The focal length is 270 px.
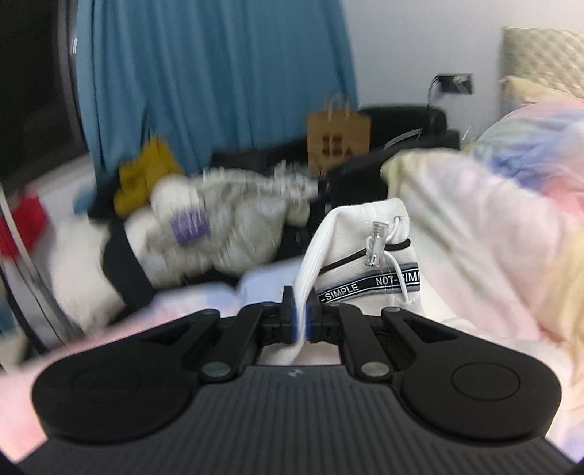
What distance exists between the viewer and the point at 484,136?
56.5cm

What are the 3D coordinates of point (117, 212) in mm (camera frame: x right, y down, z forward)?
(-613, -53, 782)

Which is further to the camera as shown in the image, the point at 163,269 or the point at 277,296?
the point at 163,269

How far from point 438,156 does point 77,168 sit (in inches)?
56.93

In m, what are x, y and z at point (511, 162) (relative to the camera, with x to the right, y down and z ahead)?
(0.422, -0.127, 0.393)

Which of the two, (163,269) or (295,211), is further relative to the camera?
(295,211)

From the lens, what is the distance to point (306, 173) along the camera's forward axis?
131.2cm

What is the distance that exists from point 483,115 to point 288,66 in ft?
3.530

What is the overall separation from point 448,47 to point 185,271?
4.764ft

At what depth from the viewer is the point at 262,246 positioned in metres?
0.844

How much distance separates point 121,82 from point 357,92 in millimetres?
1406

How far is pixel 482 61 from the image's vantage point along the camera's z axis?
804mm

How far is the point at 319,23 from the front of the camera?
1356 millimetres

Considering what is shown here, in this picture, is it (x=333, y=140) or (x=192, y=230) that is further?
(x=333, y=140)

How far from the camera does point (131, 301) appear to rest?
66.2cm

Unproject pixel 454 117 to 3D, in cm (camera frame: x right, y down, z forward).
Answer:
(77.2, -53.6, 108.1)

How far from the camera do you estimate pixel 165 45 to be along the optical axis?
38.25 inches

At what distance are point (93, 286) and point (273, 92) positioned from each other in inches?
50.27

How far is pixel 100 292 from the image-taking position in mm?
619

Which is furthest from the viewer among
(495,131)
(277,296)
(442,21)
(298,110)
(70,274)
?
(298,110)

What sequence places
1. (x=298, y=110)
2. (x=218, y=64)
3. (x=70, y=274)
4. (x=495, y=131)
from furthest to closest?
(x=298, y=110), (x=218, y=64), (x=70, y=274), (x=495, y=131)

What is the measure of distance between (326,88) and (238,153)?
819 millimetres

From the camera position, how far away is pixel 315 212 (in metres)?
0.989
